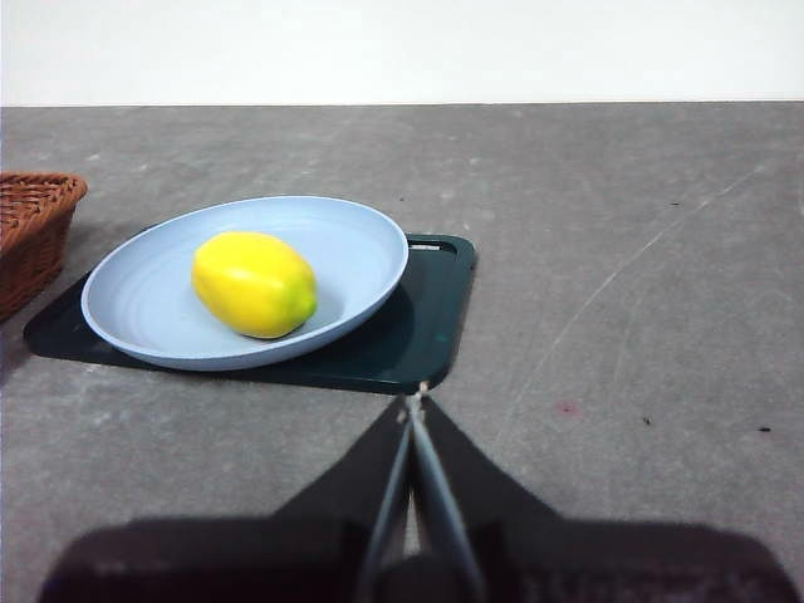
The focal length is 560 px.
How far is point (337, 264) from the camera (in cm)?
39.3
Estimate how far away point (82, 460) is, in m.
0.28
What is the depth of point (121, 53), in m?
0.78
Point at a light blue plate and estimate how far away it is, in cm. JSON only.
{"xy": [357, 251], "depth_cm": 39.7}
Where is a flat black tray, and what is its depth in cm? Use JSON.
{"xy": [422, 333], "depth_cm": 33.3}
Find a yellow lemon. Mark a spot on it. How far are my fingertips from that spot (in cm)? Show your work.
Where the fingertips would meet: at (416, 435), depth ~ 12.3 cm
Yellow lemon: at (254, 283), depth ~ 30.6 cm
Ahead = object depth - fingertip depth = 30.6 - 12.3 = 18.3 cm
Right of the fingertips ~ -8.6 cm
Down from the fingertips ~ -3.9 cm
Total distance = sqrt(ahead**2 + right**2 + down**2) = sqrt(18.3**2 + (-8.6)**2 + (-3.9)**2) = 20.6 cm
